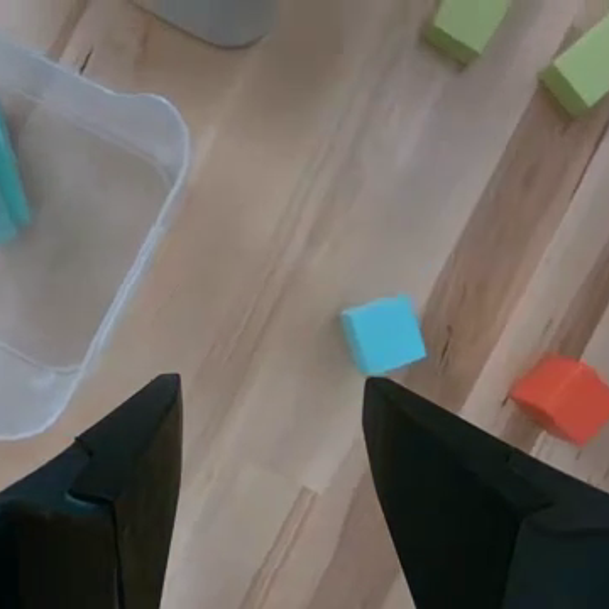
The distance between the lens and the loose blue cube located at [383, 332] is 251 mm.
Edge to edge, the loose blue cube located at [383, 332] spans 33 mm.
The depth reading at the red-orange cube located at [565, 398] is 254 mm.
